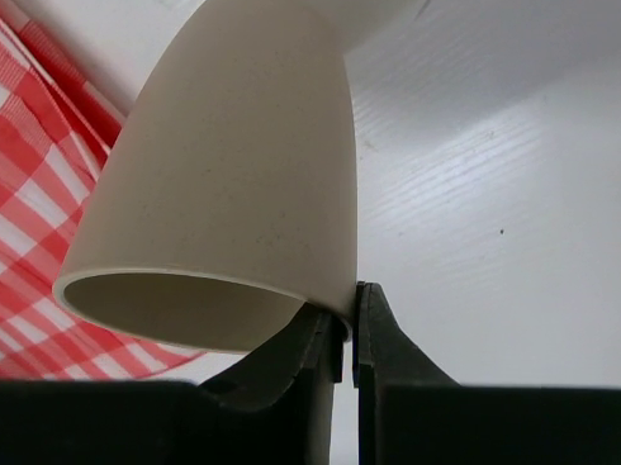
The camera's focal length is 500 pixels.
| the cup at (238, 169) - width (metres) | 0.066 |
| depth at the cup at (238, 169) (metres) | 0.115 |
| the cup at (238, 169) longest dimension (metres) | 0.113 |
